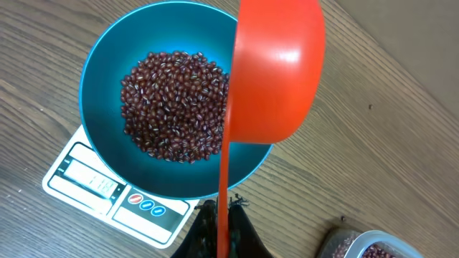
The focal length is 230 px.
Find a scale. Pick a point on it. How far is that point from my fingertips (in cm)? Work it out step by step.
Where the fingertips would meet: at (227, 213), depth ~ 9.5 cm
Scale: at (148, 216), depth ~ 25.9 cm
Forward = object depth - fingertip depth = 25.9 - 9.5 = 16.4 cm
Right of the fingertips ~ -8.8 cm
Down from the fingertips ~ 6.4 cm
Total distance = sqrt(forward**2 + right**2 + down**2) = sqrt(16.4**2 + (-8.8)**2 + 6.4**2) = 19.7 cm
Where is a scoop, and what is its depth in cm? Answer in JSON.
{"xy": [280, 44], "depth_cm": 8.8}
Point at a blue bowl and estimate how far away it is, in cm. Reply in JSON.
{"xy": [169, 26], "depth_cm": 21.5}
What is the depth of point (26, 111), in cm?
24.7
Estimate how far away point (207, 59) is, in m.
0.257
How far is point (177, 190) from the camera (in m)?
0.198
